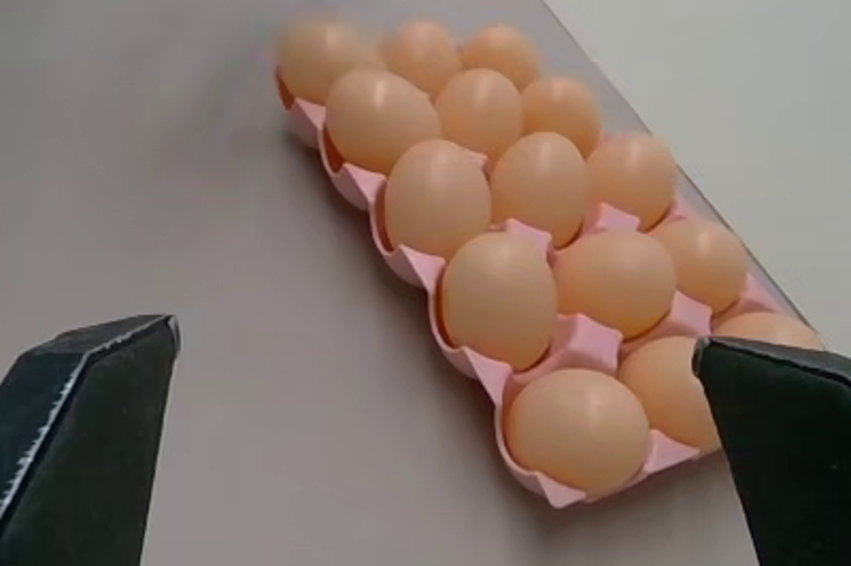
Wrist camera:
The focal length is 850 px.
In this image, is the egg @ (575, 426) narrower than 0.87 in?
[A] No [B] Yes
[A]

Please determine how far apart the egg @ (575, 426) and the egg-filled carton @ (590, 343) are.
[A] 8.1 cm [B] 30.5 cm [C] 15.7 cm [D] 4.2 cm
[D]

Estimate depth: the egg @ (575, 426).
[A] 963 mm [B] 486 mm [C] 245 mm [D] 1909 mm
[C]

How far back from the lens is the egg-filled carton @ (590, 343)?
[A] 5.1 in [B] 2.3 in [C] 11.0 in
[C]

